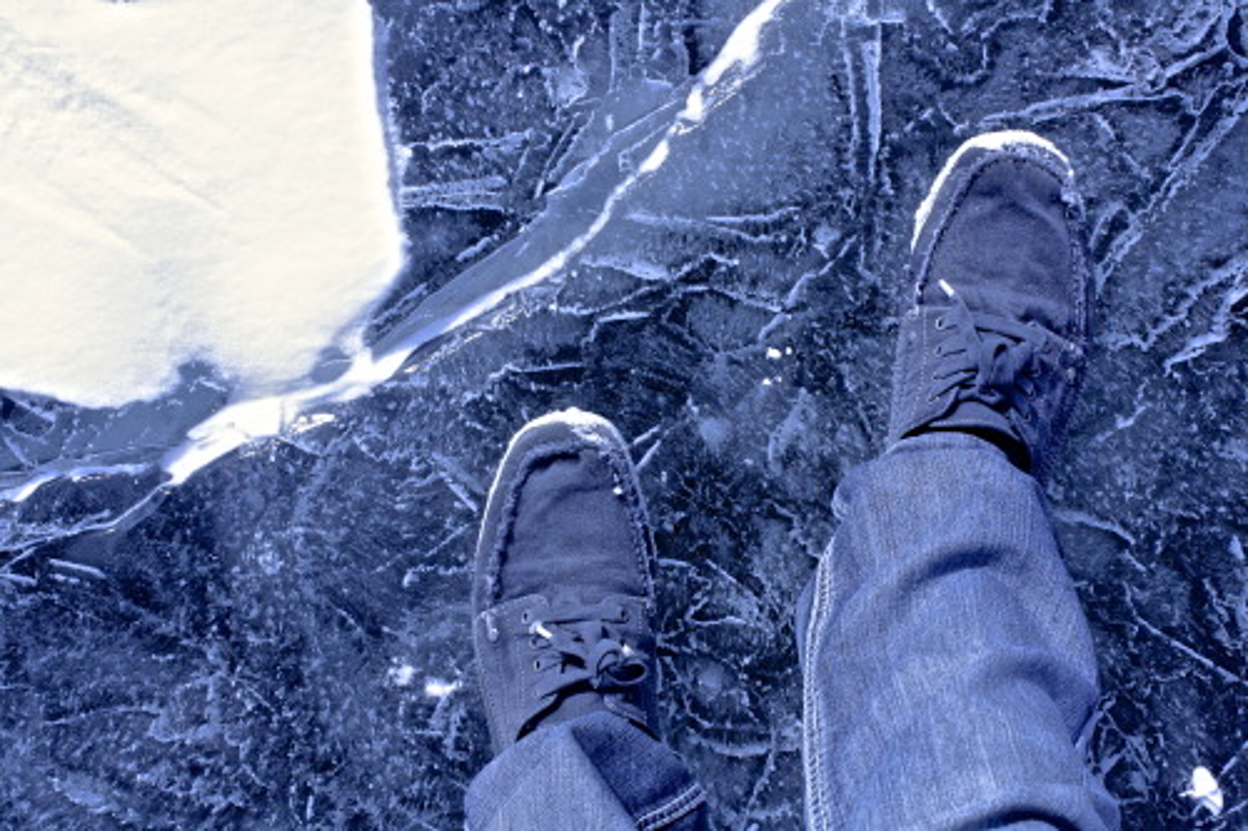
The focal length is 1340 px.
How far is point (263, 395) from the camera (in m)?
0.824
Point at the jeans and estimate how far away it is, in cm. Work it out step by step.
Position in the image: (882, 677)
Endpoints: (472, 827), (1072, 597)
Apparent span = √((1072 - 472)² + (827 - 597)²) = 643 px
True span ≈ 34.5 cm
Depth = focal length × true span / apparent span = 1340 × 34.5 / 643 = 71.9 cm
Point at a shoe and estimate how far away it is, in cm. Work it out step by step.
Position in the image: (997, 300)
Endpoints: (984, 437), (1012, 133)
Apparent span = √((1012 - 984)² + (437 - 133)²) = 305 px
True span ≈ 18.4 cm
Depth = focal length × true span / apparent span = 1340 × 18.4 / 305 = 80.8 cm
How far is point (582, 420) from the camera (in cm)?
80.9
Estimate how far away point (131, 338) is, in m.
0.814
